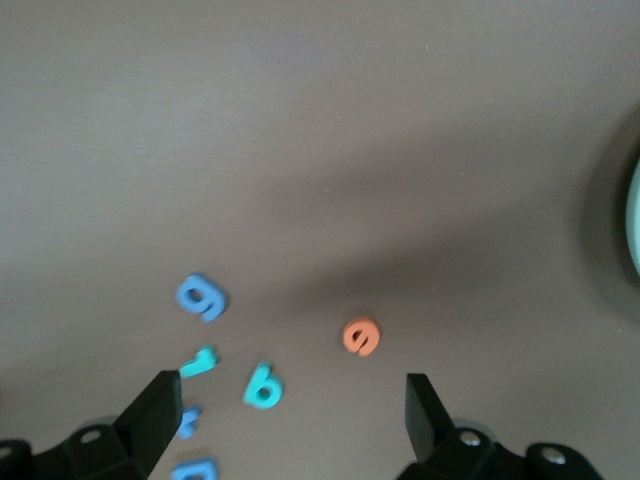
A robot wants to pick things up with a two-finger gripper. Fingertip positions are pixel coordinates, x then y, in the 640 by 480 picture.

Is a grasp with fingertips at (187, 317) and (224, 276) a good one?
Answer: Yes

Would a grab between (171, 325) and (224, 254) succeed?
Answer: Yes

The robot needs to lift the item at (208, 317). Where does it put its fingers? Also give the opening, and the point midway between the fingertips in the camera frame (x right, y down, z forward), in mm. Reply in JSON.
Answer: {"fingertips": [[185, 318], [222, 271]], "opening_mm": 46, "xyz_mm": [-84, 38, 273]}

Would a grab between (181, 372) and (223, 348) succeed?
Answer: Yes

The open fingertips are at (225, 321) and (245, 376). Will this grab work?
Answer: No

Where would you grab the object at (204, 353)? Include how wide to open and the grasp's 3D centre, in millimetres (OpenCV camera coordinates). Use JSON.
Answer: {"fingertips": [[189, 335], [211, 379]], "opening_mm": 38, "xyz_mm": [-90, 86, 284]}

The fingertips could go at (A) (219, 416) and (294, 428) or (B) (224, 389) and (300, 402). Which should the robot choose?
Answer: B

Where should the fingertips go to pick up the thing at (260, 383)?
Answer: [[237, 373], [294, 394]]

